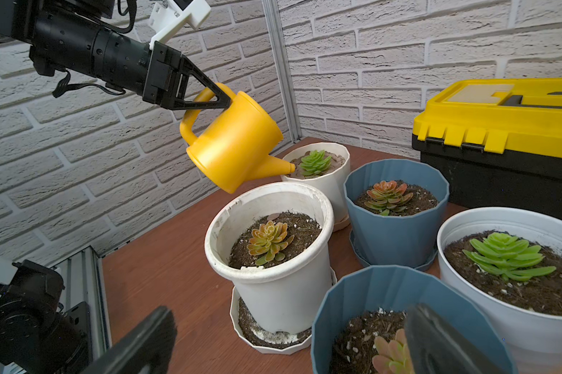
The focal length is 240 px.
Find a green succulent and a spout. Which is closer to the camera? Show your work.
Green succulent: pixel (313, 162), depth ≈ 45.6 cm
Spout: pixel (283, 166), depth ≈ 39.4 cm
Compare the depths: 39.4 < 45.6
Answer: spout
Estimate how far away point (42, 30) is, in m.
0.261
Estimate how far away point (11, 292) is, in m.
0.284
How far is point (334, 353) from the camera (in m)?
0.233
